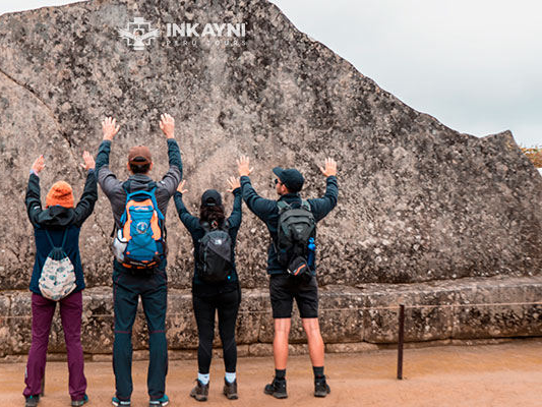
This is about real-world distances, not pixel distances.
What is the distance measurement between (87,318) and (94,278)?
484 mm

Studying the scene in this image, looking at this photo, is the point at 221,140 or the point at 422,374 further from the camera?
the point at 221,140

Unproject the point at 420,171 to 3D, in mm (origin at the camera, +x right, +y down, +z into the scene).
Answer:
(1643, -356, 5786)

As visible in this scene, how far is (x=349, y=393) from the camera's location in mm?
3849

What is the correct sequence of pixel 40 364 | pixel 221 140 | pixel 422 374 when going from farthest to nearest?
pixel 221 140 → pixel 422 374 → pixel 40 364

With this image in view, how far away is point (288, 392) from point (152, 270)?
1.45 m

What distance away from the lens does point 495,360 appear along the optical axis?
4.92 meters

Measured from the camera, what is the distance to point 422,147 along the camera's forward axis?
230 inches

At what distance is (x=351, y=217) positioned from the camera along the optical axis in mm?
5530

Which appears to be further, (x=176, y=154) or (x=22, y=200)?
(x=22, y=200)

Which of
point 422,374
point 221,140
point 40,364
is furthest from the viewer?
point 221,140

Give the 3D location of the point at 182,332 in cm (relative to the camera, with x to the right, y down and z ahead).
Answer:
(-85, 124, 477)

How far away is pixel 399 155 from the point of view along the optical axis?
576 centimetres

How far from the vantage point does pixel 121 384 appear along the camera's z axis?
3.27m

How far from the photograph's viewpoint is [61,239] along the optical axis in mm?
3296

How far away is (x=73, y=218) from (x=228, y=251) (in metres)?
1.08

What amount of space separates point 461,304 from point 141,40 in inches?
171

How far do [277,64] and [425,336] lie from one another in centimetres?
325

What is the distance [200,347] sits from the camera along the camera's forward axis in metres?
3.61

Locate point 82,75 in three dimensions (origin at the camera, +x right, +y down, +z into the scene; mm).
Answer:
(-1993, -1356, 5140)

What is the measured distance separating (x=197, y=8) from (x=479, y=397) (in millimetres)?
4582

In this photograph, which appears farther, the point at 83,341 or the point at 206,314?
the point at 83,341

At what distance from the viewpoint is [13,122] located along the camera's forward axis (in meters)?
4.98
